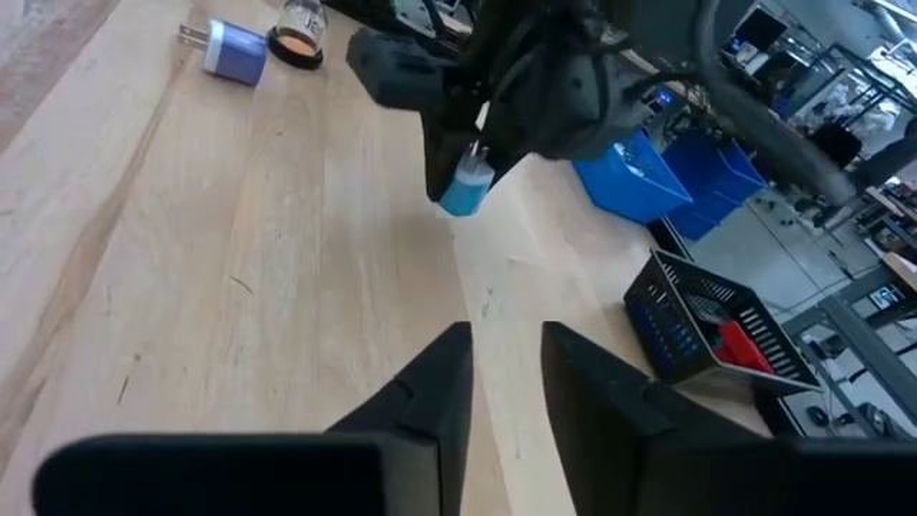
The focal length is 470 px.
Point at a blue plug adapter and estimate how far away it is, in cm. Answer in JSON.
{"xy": [234, 48], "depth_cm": 29.9}
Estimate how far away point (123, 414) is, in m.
0.162
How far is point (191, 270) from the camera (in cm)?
21.2
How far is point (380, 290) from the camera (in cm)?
26.7
